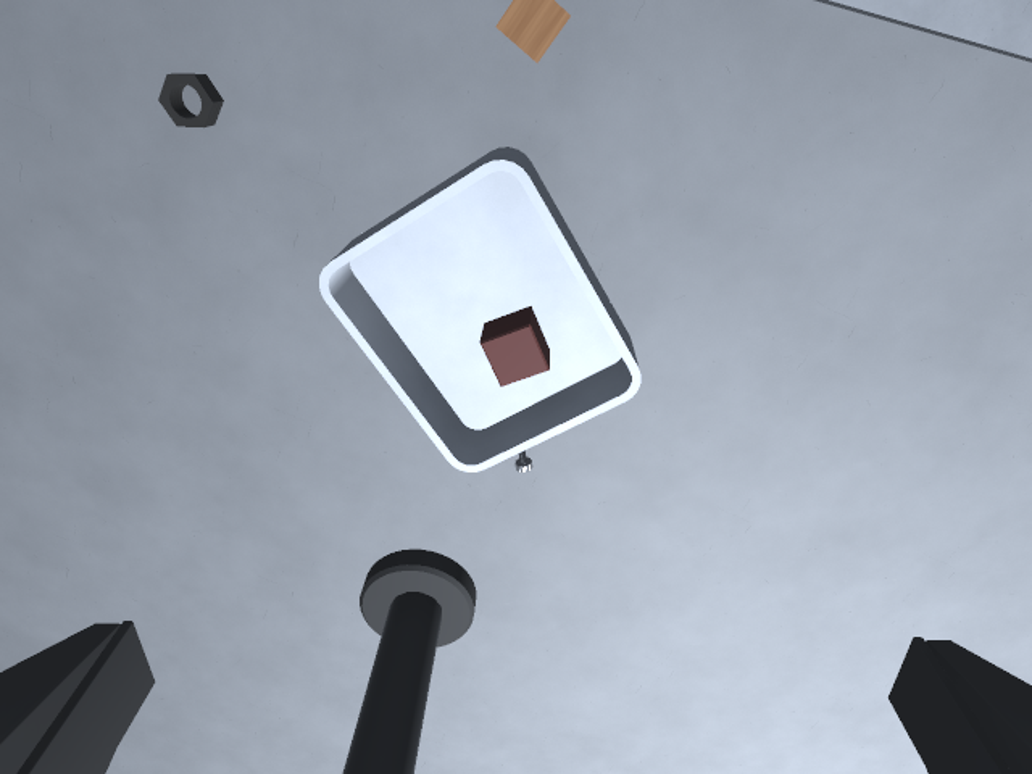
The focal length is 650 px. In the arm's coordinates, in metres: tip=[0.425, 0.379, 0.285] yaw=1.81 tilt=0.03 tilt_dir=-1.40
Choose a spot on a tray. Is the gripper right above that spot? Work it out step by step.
Tray: at (471, 284)
Where the gripper would land: (541, 213)
Gap right in the picture ≈ -0.042 m
Gap up in the picture ≈ -0.054 m
Picture right, in the arm's axes = (cos(yaw), sin(yaw)) = (cos(1.81), sin(1.81)) = (-0.237, 0.972)
Picture up, in the arm's axes = (-sin(yaw), cos(yaw)) = (-0.972, -0.237)
Move = gap right × picture right + gap up × picture up = -0.042 × (-0.237, 0.972) + (-0.054) × (-0.972, -0.237) = (0.062, -0.028) m
Target = tip + move = (0.425, 0.379) + (0.062, -0.028) = (0.487, 0.351) m
Distance to move = √(0.062² + (-0.028)²) = 0.068 m
Lined up (within 0.02 m)? 0.068 ≥ 0.02, so no
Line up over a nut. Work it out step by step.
Nut: at (178, 105)
Where the gripper would land: (541, 213)
Gap right in the picture ≈ -0.199 m
Gap up in the picture ≈ 0.045 m
Picture right, in the arm's axes = (cos(yaw), sin(yaw)) = (cos(1.81), sin(1.81)) = (-0.237, 0.972)
Picture up, in the arm's axes = (-sin(yaw), cos(yaw)) = (-0.972, -0.237)
Move = gap right × picture right + gap up × picture up = -0.199 × (-0.237, 0.972) + 0.045 × (-0.972, -0.237) = (0.003, -0.204) m
Target = tip + move = (0.425, 0.379) + (0.003, -0.204) = (0.428, 0.175) m
Distance to move = √(0.003² + (-0.204)²) = 0.204 m
Lined up before moving (within 0.02 m)? 0.204 ≥ 0.02, so no
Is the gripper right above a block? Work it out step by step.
Block: at (515, 347)
Where the gripper would land: (541, 213)
Gap right in the picture ≈ -0.013 m
Gap up in the picture ≈ -0.080 m
Picture right, in the arm's axes = (cos(yaw), sin(yaw)) = (cos(1.81), sin(1.81)) = (-0.237, 0.972)
Picture up, in the arm's axes = (-sin(yaw), cos(yaw)) = (-0.972, -0.237)
Move = gap right × picture right + gap up × picture up = -0.013 × (-0.237, 0.972) + (-0.080) × (-0.972, -0.237) = (0.081, 0.006) m
Target = tip + move = (0.425, 0.379) + (0.081, 0.006) = (0.506, 0.385) m
Distance to move = √(0.081² + 0.006²) = 0.081 m
Lined up (within 0.02 m)? 0.081 ≥ 0.02, so no
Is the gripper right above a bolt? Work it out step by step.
Bolt: at (523, 463)
Where the gripper would land: (541, 213)
Gap right in the picture ≈ -0.008 m
Gap up in the picture ≈ -0.180 m
Picture right, in the arm's axes = (cos(yaw), sin(yaw)) = (cos(1.81), sin(1.81)) = (-0.237, 0.972)
Picture up, in the arm's axes = (-sin(yaw), cos(yaw)) = (-0.972, -0.237)
Move = gap right × picture right + gap up × picture up = -0.008 × (-0.237, 0.972) + (-0.180) × (-0.972, -0.237) = (0.177, 0.035) m
Target = tip + move = (0.425, 0.379) + (0.177, 0.035) = (0.602, 0.414) m
Distance to move = √(0.177² + 0.035²) = 0.180 m
Lined up (within 0.02 m)? 0.180 ≥ 0.02, so no
